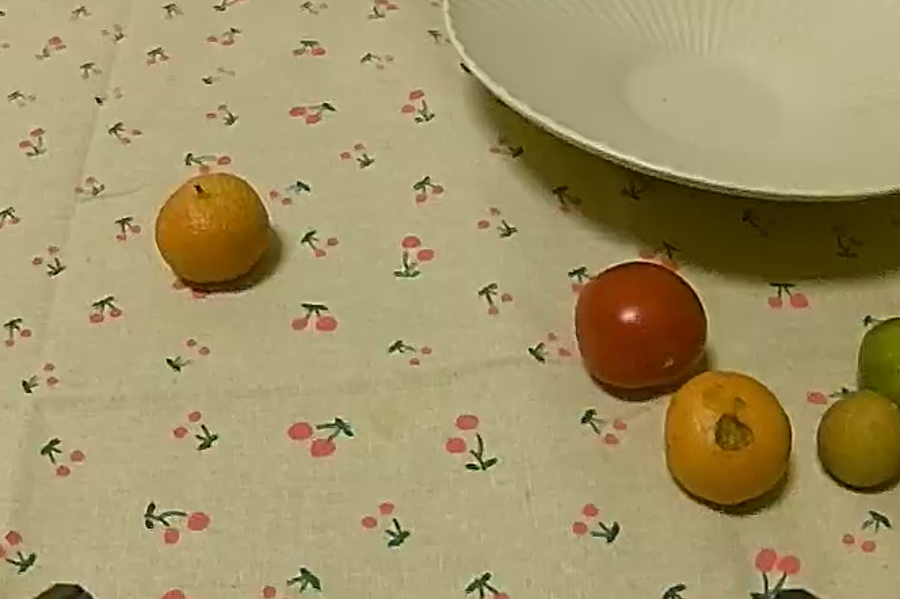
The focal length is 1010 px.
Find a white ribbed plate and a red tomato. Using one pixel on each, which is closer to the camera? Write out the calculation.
White ribbed plate: pixel (687, 50), depth ≈ 40.3 cm
Red tomato: pixel (643, 320), depth ≈ 27.0 cm
Depths: 27.0 < 40.3
Closer to the camera: red tomato
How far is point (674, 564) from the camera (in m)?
0.246
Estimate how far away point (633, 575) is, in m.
0.244
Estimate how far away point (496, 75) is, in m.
0.331
